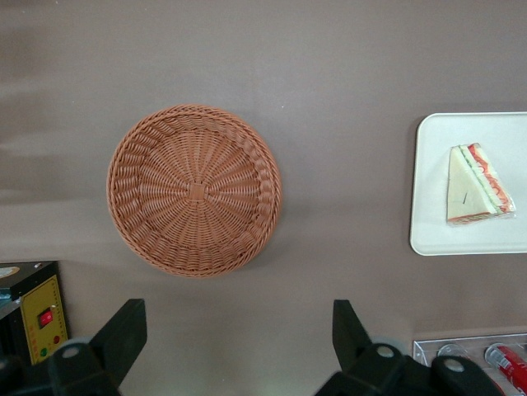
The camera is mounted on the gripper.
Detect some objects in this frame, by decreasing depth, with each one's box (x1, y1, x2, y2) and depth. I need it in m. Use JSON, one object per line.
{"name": "white rectangular tray", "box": [410, 112, 527, 256], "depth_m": 0.580}
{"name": "round wicker basket", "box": [107, 105, 282, 277], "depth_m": 0.576}
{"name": "black and yellow box", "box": [0, 261, 68, 365], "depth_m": 0.528}
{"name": "wrapped sandwich", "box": [447, 143, 515, 224], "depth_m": 0.520}

